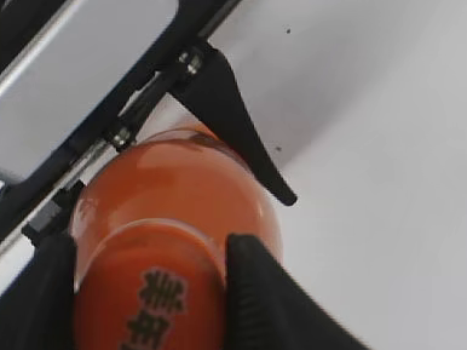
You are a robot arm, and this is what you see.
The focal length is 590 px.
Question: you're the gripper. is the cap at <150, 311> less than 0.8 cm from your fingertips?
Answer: Nope.

